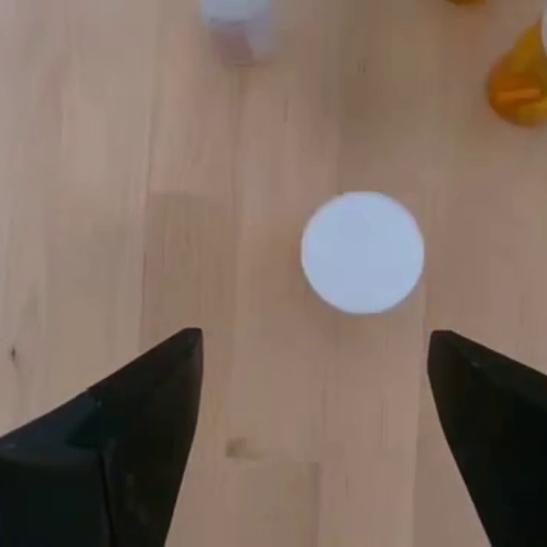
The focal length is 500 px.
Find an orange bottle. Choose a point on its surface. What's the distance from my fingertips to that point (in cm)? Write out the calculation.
Where the fingertips would meet: pixel (316, 359), depth ≈ 10.9 cm
Orange bottle: pixel (362, 251), depth ≈ 17.5 cm
Forward = object depth - fingertip depth = 17.5 - 10.9 = 6.6 cm
Right of the fingertips ≈ 2.3 cm
Down from the fingertips ≈ -2.7 cm
Distance = sqrt(forward^2 + right^2 + down^2) = sqrt(6.6^2 + 2.3^2 + (-2.7)^2) = 7.5 cm
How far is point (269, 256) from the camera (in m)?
0.240
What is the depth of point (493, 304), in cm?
23.4
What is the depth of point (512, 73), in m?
0.217
